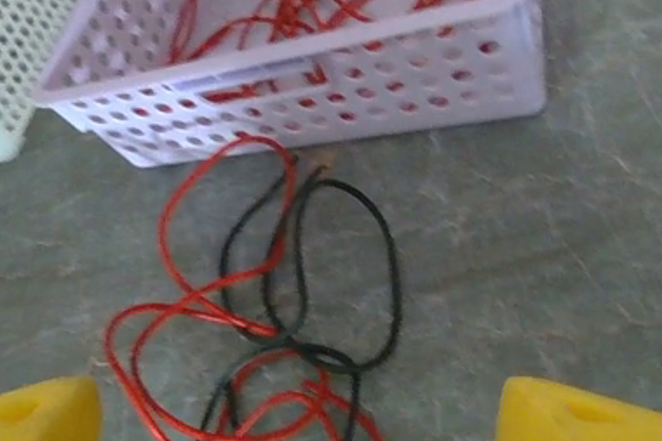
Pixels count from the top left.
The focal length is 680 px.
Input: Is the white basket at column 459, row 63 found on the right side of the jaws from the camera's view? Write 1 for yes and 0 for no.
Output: 1
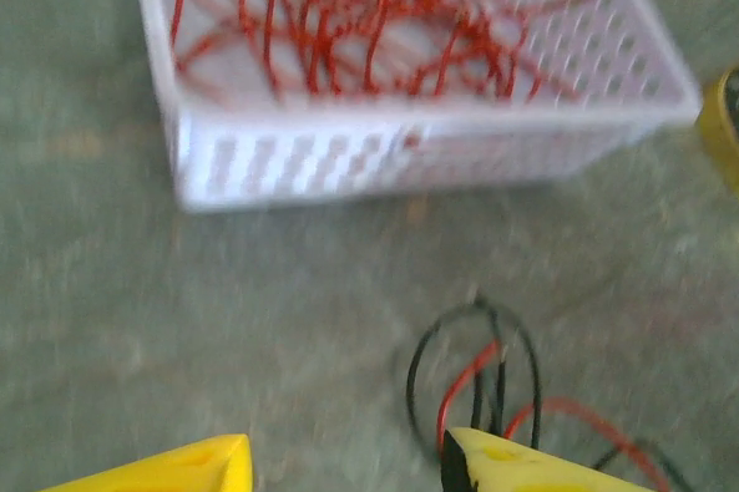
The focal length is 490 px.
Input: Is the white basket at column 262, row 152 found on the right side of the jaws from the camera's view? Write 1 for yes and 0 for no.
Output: 0
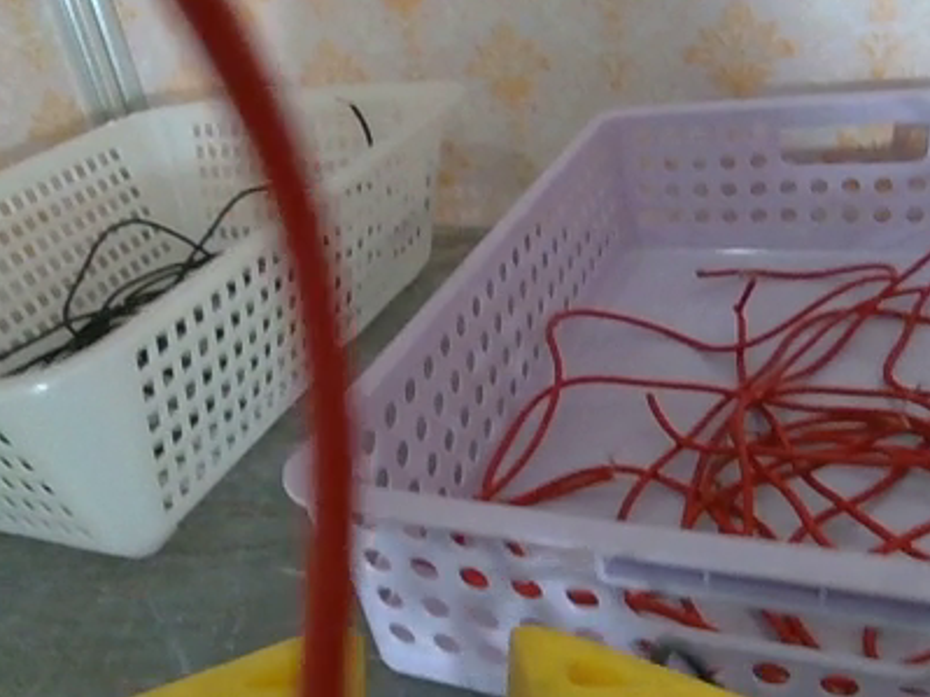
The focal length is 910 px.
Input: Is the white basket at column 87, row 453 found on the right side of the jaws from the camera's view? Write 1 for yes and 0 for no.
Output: 0
